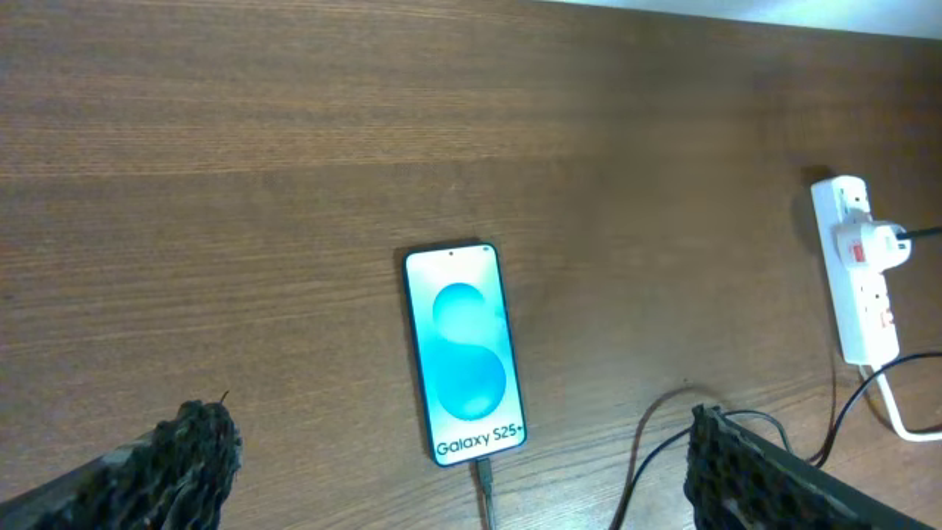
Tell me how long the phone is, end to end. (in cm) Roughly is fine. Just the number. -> 16
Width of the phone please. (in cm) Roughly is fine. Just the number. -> 7
